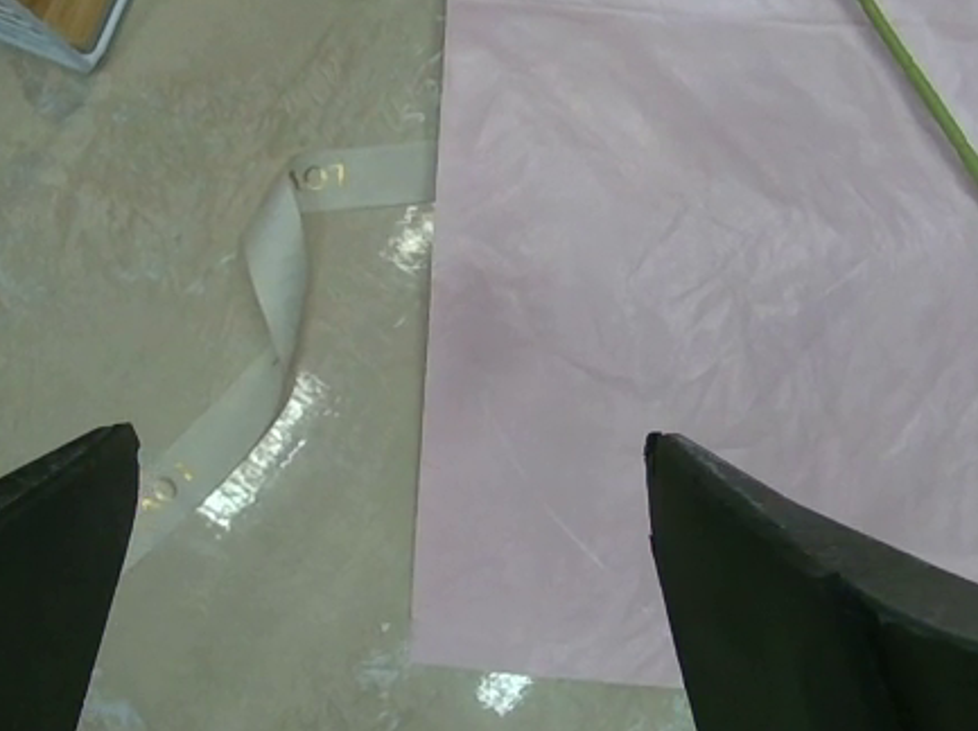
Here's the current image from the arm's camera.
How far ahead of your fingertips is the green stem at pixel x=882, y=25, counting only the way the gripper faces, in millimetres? 235
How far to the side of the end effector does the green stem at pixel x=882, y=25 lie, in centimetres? right by 18.9
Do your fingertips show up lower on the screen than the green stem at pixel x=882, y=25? yes
